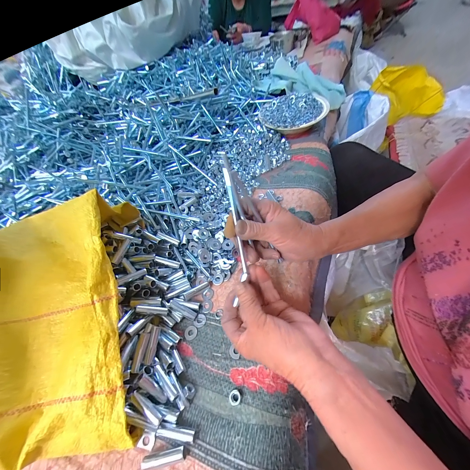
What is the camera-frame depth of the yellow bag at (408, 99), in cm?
85.7
